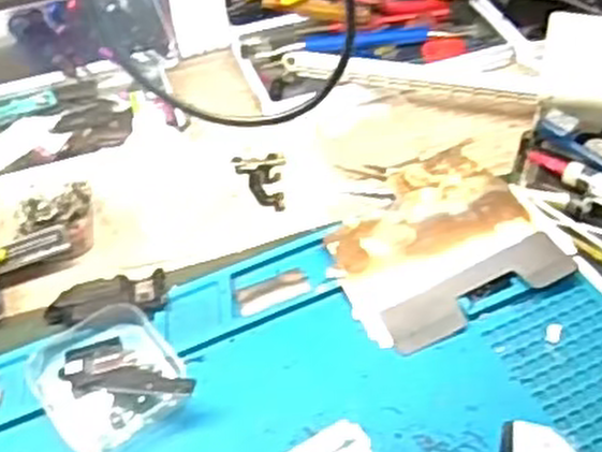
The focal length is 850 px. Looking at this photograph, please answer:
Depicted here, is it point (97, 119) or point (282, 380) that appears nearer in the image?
point (282, 380)

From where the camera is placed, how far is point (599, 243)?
1.506 ft

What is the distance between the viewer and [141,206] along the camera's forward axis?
1.685ft

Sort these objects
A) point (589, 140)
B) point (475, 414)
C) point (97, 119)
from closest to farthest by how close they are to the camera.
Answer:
point (475, 414)
point (589, 140)
point (97, 119)

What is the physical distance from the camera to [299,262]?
0.466m

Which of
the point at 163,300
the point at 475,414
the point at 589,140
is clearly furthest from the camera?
the point at 589,140

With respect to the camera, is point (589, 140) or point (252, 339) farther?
point (589, 140)

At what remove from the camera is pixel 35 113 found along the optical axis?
57.2cm

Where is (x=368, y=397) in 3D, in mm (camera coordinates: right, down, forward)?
(32, 81, 407)

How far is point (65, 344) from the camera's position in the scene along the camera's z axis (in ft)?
1.387

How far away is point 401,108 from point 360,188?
88mm

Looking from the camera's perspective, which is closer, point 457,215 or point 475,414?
point 475,414

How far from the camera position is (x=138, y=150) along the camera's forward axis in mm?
544

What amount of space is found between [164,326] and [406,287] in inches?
4.96

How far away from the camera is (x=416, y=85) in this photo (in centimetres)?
55.3

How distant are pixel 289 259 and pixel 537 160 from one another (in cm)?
16.6

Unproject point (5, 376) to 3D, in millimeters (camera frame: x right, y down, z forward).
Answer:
(-146, 74, 419)

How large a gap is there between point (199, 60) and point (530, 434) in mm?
356

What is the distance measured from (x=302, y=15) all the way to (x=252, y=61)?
0.055m

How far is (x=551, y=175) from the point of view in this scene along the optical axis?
0.507 meters

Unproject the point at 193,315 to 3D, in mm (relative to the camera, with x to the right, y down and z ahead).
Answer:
(-56, 46, 443)

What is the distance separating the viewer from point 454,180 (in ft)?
1.591

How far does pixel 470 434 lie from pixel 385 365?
0.052m
